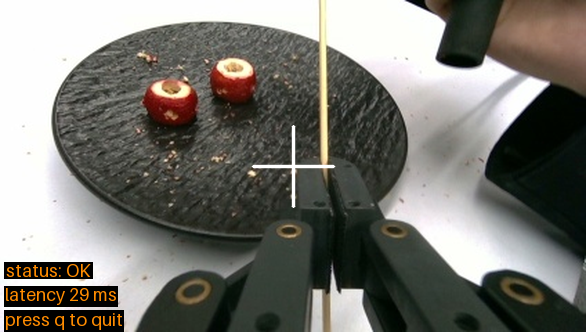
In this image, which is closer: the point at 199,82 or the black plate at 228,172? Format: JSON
{"estimate": "black plate at 228,172"}
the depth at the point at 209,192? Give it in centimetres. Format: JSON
{"estimate_cm": 14.4}
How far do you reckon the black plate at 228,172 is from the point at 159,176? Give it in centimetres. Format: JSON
{"estimate_cm": 3.4}
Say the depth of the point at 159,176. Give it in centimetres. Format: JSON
{"estimate_cm": 14.5}
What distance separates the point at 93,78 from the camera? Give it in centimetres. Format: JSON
{"estimate_cm": 17.9}
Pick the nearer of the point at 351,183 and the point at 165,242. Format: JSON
{"estimate": "point at 351,183"}
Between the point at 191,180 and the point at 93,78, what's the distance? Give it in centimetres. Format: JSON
{"estimate_cm": 9.7}
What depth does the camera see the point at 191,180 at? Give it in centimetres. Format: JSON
{"estimate_cm": 14.9}
